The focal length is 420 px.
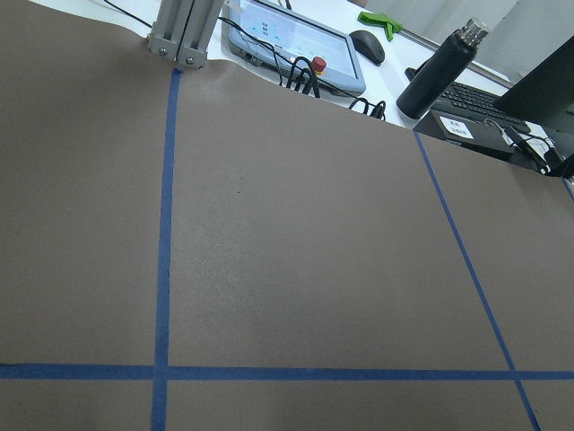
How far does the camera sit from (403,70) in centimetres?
109.7

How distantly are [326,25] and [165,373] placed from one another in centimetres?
87.5

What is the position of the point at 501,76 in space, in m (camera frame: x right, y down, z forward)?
(0.739, -0.483, 1.429)

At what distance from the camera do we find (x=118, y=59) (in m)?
0.473

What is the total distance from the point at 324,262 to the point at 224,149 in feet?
0.550

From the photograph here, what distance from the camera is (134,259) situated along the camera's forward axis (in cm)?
34.5

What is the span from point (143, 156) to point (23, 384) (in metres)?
0.223

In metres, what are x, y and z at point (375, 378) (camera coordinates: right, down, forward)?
(0.082, 0.149, 0.384)

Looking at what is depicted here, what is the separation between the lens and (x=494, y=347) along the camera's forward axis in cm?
48.1

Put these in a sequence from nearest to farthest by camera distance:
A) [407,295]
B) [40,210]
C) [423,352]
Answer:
[40,210] < [423,352] < [407,295]

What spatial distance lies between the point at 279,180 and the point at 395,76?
2.332 ft

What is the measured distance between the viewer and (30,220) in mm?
325

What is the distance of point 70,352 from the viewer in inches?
11.23

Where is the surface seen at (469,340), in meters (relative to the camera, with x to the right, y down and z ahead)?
(0.205, 0.139, 0.468)

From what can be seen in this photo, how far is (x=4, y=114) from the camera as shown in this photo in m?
0.368

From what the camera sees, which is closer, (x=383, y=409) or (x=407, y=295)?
(x=383, y=409)

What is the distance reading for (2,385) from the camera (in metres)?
0.258

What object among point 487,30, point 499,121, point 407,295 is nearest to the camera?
point 407,295

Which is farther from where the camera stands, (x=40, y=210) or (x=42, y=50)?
(x=42, y=50)

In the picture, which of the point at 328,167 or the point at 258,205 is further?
the point at 328,167

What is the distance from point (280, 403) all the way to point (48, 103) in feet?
1.131

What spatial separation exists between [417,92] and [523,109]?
21.7 centimetres

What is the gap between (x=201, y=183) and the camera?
42.4cm
